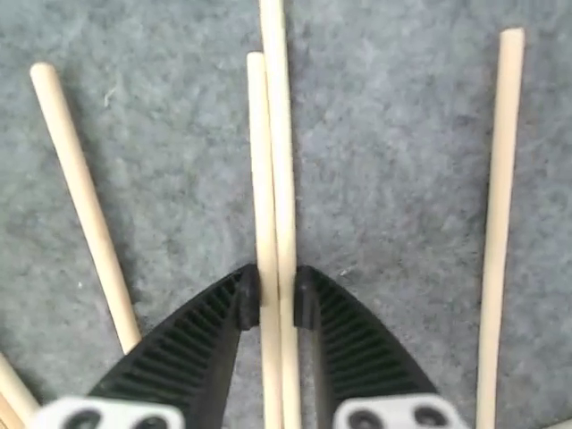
> For this image, determine the depth of the spot at pixel (339,324).
0.098m
> distance from the spot at pixel (268,236) to the spot at pixel (64,302)?
0.063m
> Not the pixel distance, the real one: how far is the spot at pixel (171,29) from the spot at pixel (339,324)?
0.085m
> Camera distance of the spot at pixel (423,273)?
0.124m
> distance the spot at pixel (165,98) and the spot at pixel (423,273)
0.090m
